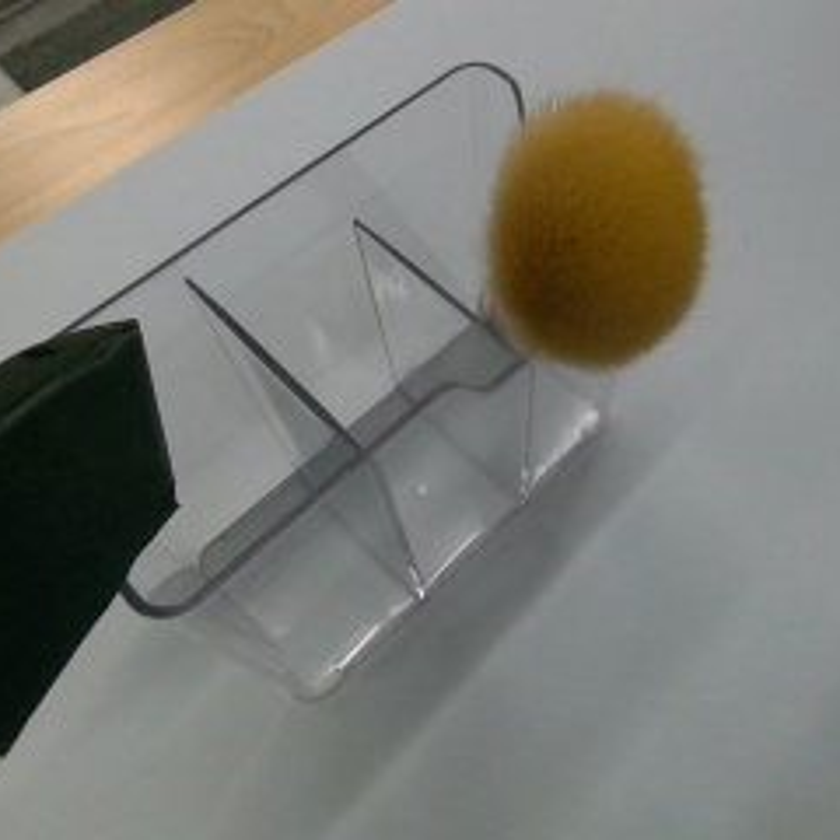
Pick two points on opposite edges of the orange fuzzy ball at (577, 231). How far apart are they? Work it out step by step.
Real size ≈ 2.6 cm
Edges: (488, 231), (705, 231)
Size in the image = 705 - 488 = 217 px
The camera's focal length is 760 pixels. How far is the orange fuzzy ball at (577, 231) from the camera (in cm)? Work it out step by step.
Depth = focal length * real size / size in the image = 760 * 2.6 / 217 = 9.1 cm
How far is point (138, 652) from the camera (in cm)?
21.3
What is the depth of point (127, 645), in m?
0.215
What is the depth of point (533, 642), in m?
0.213
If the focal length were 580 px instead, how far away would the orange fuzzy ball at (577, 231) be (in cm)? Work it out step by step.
Depth = focal length * real size / size in the image = 580 * 2.6 / 217 = 6.9 cm
